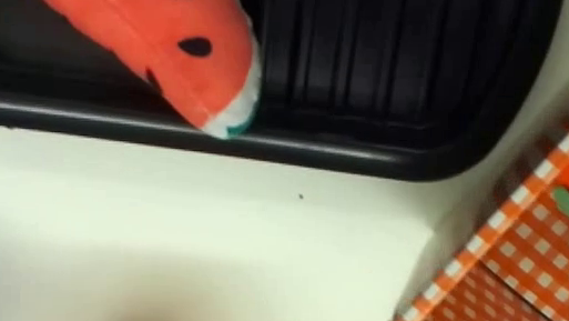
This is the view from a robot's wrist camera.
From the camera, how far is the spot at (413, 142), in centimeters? About 32.9 cm.
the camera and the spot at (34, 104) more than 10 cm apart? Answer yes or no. Yes.
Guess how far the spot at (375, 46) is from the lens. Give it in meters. Depth: 0.336 m.
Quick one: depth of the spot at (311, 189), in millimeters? I'd estimate 356 mm.
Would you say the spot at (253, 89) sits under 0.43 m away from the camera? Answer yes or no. Yes.
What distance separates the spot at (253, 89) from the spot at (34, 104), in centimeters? Around 9.1 cm, point to point.
